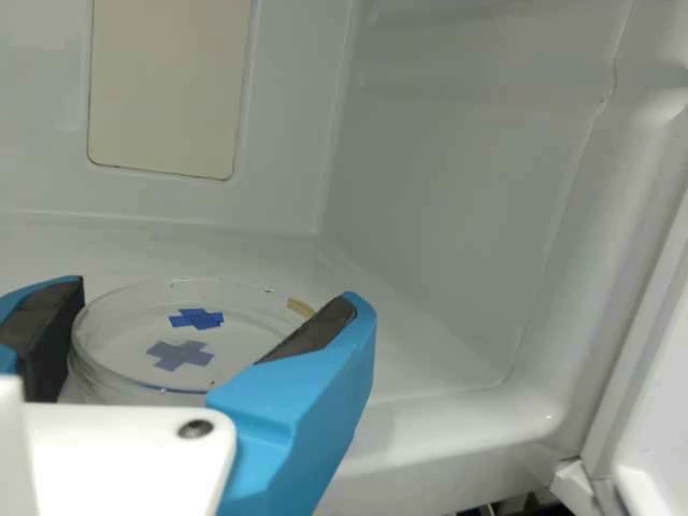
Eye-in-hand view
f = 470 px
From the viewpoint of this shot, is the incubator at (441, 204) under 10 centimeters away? No.
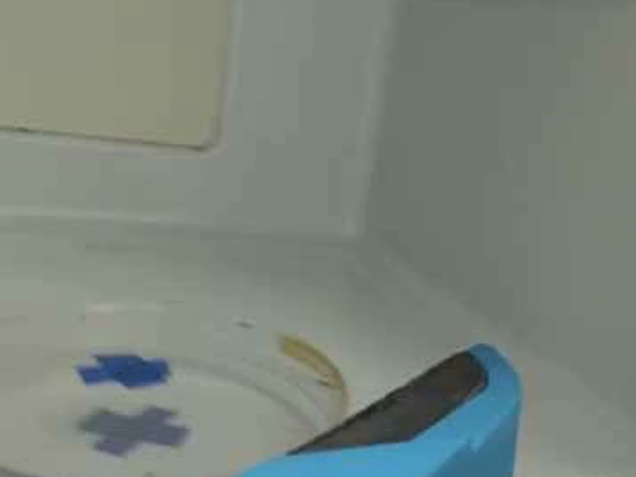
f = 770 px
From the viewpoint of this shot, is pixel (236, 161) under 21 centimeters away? No.
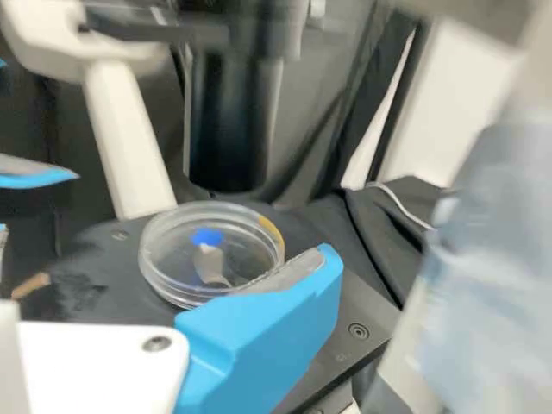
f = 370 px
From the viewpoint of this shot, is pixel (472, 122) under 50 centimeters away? No.
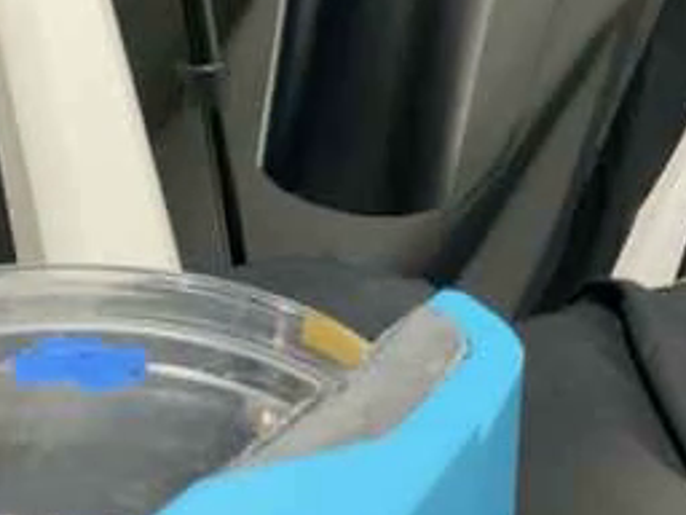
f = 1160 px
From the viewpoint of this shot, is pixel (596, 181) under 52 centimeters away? No.
